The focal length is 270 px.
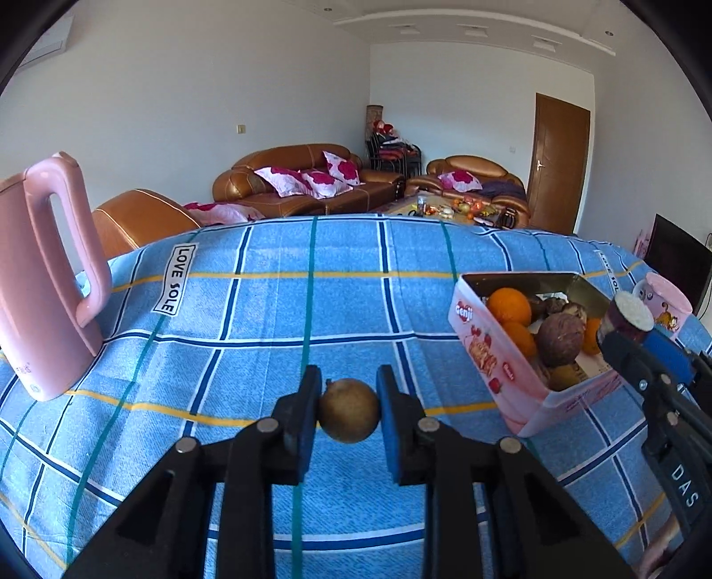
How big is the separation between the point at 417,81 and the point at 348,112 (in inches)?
49.15

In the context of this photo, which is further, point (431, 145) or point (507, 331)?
point (431, 145)

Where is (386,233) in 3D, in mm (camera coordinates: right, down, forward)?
(43, -81, 298)

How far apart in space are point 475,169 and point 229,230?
12.095 feet

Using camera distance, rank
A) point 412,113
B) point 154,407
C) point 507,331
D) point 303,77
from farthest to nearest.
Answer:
point 412,113, point 303,77, point 507,331, point 154,407

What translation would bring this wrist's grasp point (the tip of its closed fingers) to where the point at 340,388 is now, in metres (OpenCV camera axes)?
(-0.003, -0.002, -0.028)

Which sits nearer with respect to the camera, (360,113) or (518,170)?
(518,170)

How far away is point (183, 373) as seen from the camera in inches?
7.33

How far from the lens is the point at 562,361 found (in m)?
0.173

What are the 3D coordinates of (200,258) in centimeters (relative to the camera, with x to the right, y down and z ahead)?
(-16.6, -5.2, 27.2)

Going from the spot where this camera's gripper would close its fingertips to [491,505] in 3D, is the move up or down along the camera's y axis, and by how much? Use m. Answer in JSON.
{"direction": "down", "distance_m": 0.022}

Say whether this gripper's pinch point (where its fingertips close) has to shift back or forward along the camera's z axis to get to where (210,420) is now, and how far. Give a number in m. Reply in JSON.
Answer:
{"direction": "forward", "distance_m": 0.027}

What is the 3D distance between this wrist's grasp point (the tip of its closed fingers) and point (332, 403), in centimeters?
3.2

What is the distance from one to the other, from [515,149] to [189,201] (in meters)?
4.086

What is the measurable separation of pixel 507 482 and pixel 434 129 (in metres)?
4.378

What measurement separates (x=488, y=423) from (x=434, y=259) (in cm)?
18.5

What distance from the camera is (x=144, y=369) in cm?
18.5

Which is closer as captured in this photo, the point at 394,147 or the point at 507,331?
the point at 507,331

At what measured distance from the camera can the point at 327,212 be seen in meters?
2.032

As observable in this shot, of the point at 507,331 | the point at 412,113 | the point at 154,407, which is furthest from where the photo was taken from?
the point at 412,113

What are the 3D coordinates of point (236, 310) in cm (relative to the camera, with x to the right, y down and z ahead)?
(-10.7, 0.5, 24.6)

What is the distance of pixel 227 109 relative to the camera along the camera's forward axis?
5.959 feet

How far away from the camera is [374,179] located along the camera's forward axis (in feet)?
9.864

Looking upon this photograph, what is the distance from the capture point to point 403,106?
330.8cm

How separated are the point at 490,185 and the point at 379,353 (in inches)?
135.44

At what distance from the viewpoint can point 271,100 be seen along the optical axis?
7.043 ft

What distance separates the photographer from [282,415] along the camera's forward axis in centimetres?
8.6
